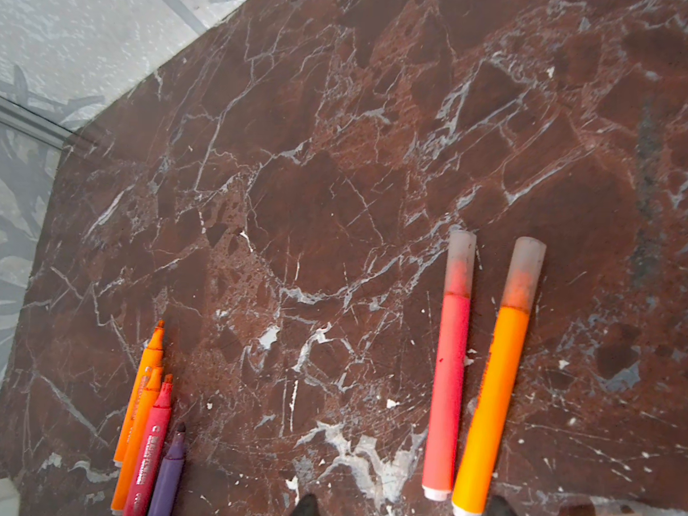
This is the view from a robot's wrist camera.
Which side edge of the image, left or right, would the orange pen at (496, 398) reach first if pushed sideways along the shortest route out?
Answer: right
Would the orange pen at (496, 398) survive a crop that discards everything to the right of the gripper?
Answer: no
